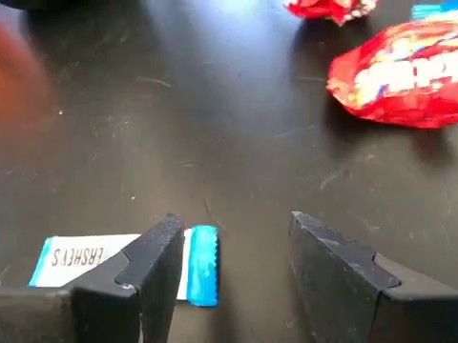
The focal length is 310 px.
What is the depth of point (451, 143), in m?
0.139
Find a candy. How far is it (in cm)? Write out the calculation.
Position in the image: (417, 80)
Edges: (406, 23), (433, 128)
Apparent span = sqrt((433 - 406)^2 + (128 - 23)^2) = 108 px
True span ≈ 5.1 cm
Distance = focal length * true span / apparent span = 310 * 5.1 / 108 = 14.6 cm
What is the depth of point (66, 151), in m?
0.197
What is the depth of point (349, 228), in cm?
13.1
